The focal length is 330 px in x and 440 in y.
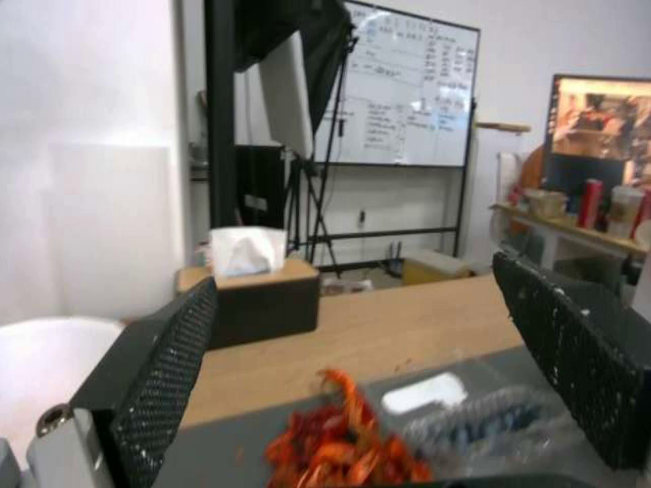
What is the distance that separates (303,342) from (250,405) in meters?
0.146

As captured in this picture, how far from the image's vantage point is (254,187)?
2.530 metres

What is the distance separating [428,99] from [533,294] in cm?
291.5

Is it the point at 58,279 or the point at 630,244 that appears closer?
the point at 58,279

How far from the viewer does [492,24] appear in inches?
114.53

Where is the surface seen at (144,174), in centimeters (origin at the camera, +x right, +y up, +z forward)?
(-27.8, 8.0, 50.3)

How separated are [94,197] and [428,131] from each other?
271.7 cm

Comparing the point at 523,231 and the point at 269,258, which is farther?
the point at 523,231

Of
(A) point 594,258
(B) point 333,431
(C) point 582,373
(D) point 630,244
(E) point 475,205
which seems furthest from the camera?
(E) point 475,205

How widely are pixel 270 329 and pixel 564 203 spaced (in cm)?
145.2

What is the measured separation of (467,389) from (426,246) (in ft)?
9.786

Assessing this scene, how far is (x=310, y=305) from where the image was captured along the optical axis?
557 millimetres

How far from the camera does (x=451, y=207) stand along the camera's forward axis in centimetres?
333.8

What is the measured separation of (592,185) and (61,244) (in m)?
1.668

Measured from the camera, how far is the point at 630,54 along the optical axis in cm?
351.4

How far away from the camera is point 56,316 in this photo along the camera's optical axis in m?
0.518

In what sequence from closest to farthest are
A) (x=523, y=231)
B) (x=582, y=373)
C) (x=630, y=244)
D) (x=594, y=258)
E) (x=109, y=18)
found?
(x=582, y=373), (x=109, y=18), (x=630, y=244), (x=594, y=258), (x=523, y=231)

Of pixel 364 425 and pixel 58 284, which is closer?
pixel 364 425

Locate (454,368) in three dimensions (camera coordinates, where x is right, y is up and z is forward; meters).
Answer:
(0.196, -0.142, 0.499)

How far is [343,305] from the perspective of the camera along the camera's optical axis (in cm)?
66.3

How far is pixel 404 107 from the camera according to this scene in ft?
8.791

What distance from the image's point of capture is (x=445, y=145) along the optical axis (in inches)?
115.14

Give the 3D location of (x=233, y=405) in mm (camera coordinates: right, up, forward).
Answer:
(-116, -153, 414)
